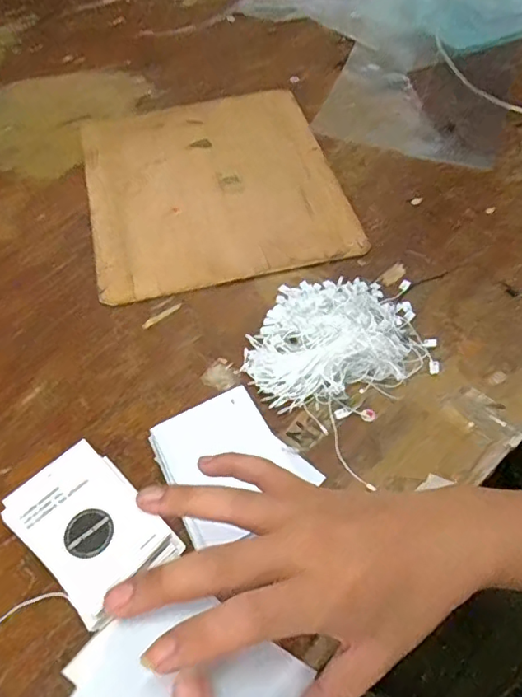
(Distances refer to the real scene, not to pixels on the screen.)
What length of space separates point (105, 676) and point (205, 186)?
447 mm

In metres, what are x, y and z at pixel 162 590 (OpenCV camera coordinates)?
(-0.041, 0.101, 0.228)

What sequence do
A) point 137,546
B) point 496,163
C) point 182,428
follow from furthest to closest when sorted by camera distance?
point 496,163
point 182,428
point 137,546

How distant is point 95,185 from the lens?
0.559m

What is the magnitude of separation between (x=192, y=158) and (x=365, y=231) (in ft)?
0.678

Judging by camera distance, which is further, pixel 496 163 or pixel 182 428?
pixel 496 163

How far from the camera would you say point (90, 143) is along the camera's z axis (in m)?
0.602

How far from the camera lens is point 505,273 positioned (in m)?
0.477

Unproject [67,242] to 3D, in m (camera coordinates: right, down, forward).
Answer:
(-0.182, -0.100, 0.516)

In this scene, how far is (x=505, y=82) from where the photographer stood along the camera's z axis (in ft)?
2.294

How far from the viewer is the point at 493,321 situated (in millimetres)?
448

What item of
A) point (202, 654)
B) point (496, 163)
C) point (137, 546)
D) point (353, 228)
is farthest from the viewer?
point (496, 163)

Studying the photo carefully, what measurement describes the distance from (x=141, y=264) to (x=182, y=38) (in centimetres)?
42.2

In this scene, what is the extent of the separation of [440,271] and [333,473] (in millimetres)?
216

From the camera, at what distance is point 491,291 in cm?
46.9

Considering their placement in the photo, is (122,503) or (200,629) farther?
(122,503)

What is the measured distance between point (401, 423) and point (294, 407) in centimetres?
7.9

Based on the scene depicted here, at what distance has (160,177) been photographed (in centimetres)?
56.9

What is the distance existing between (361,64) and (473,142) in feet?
0.613

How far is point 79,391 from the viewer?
0.425 m

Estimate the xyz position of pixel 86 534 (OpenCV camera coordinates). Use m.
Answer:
(-0.105, 0.112, 0.329)

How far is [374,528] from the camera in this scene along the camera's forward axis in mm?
255

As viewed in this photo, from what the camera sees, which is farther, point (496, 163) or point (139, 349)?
point (496, 163)
